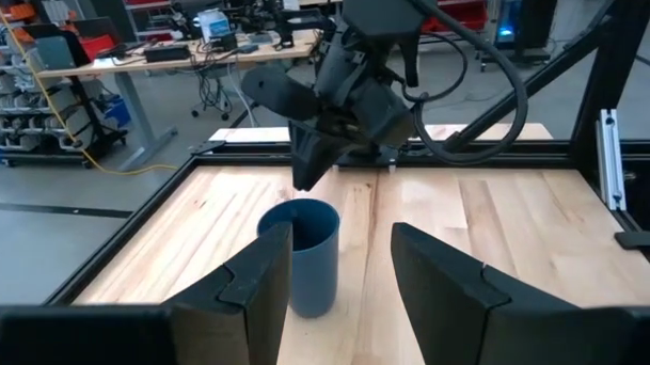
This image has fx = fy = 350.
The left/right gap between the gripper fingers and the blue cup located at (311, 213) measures 1.3 cm left.
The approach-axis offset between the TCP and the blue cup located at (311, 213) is 26.7 cm.
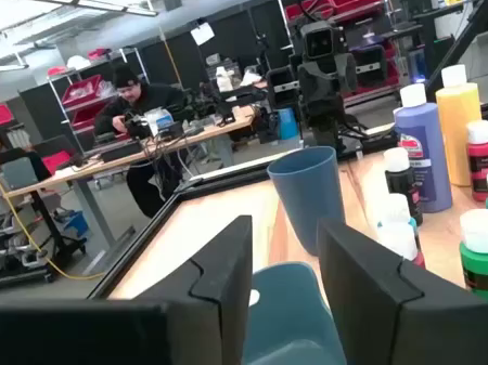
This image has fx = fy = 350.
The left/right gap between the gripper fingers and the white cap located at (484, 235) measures 15.3 cm right.
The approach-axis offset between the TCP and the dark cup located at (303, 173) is 28.0 cm.
